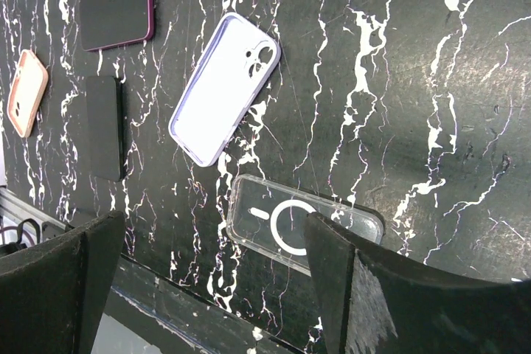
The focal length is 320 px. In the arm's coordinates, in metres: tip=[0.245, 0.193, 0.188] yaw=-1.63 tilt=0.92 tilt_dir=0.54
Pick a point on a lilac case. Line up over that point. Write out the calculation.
Lilac case: pixel (225, 87)
Going straight down, the gripper lands at: (332, 175)
Error right in the picture ~ -0.114 m
Error up in the picture ~ 0.084 m
Picture right, in the arm's axes = (cos(yaw), sin(yaw)) = (cos(-1.63), sin(-1.63)) = (-0.059, -0.998)
Picture up, in the arm's axes = (-sin(yaw), cos(yaw)) = (0.998, -0.059)
Move = error right * picture right + error up * picture up = -0.114 * (-0.059, -0.998) + 0.084 * (0.998, -0.059) = (0.091, 0.109) m
Goal = tip + move = (0.245, 0.193) + (0.091, 0.109) = (0.336, 0.302) m
Length of the move = sqrt(0.091**2 + 0.109**2) = 0.142 m
Lined up already (within 0.02 m)? 0.142 >= 0.02, so no
